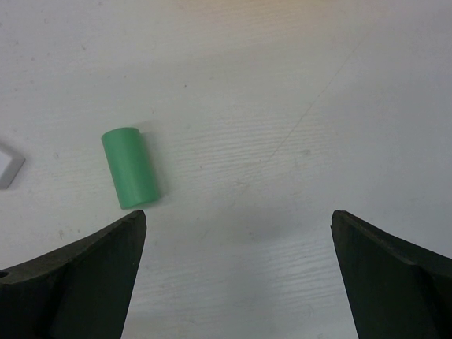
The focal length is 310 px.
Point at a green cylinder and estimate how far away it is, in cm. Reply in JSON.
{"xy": [131, 169], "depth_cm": 22.7}
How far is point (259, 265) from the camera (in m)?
0.247
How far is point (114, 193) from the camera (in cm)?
25.1
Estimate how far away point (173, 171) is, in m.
0.252
